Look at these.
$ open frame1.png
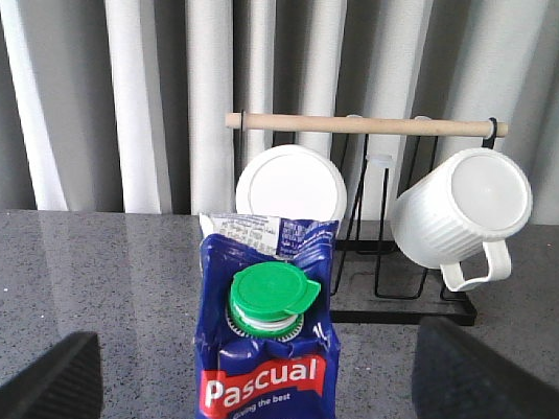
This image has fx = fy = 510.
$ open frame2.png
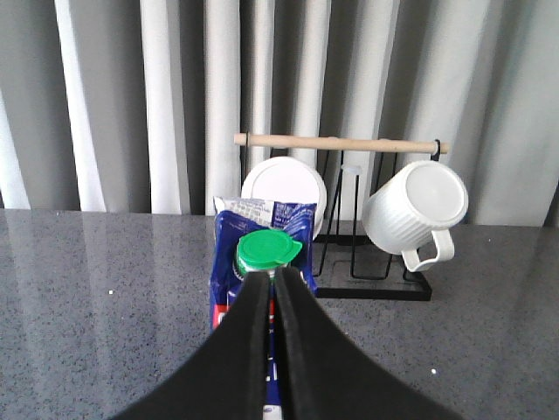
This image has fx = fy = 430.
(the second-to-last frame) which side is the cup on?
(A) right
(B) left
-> A
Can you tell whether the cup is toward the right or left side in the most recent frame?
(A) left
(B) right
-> B
